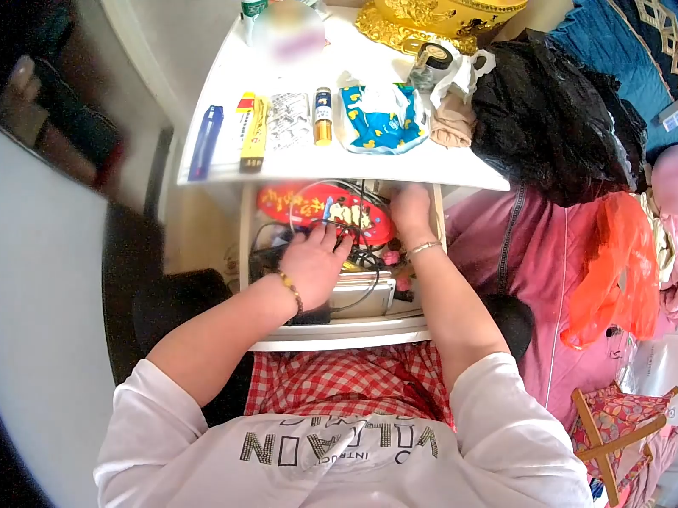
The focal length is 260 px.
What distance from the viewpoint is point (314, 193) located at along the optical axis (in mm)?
439

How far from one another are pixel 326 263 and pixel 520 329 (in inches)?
14.63

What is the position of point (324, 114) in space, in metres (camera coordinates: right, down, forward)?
(-0.020, -0.164, 0.277)

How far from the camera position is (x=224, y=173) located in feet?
0.900

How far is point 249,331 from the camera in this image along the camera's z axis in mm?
266

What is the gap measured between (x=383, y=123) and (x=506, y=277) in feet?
1.165

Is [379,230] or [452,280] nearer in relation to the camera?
[452,280]

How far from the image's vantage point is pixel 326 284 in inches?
13.00

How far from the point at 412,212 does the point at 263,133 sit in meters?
0.246

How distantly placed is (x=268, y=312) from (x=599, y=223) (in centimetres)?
55.7

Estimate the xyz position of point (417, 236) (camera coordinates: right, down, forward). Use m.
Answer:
(0.115, -0.027, 0.376)

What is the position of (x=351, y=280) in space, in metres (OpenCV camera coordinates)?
(0.020, 0.043, 0.420)

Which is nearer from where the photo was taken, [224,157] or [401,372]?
[224,157]

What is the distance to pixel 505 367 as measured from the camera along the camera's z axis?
22.4 centimetres

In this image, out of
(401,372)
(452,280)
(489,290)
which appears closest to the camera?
(452,280)

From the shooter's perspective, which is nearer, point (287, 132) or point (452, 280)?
point (287, 132)

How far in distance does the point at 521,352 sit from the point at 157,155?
1.083 meters

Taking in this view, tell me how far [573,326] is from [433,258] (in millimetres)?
228

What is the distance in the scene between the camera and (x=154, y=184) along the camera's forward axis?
0.632 m

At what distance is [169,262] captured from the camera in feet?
2.203

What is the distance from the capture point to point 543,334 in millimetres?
339

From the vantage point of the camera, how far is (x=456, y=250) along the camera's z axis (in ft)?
1.786

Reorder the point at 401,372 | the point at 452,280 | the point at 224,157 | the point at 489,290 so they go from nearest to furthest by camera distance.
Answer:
the point at 224,157
the point at 452,280
the point at 401,372
the point at 489,290
